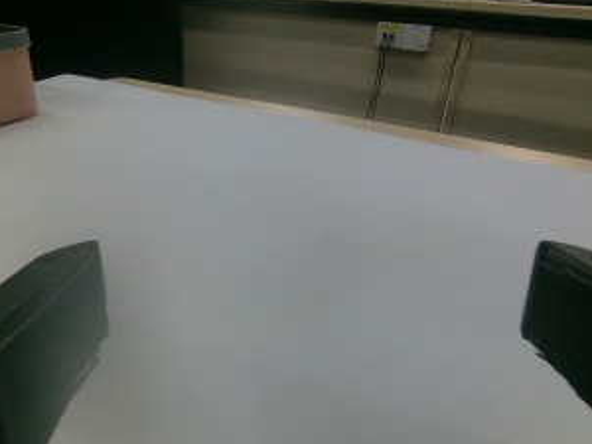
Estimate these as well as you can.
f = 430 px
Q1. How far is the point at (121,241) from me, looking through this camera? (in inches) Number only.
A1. 10.6

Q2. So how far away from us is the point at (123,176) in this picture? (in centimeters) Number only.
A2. 34.9

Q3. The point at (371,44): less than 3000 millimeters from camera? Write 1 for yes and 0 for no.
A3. 1

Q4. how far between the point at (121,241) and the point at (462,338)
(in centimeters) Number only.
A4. 20.6

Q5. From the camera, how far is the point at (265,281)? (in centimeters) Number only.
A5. 24.4

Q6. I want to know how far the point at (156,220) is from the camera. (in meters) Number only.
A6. 0.293

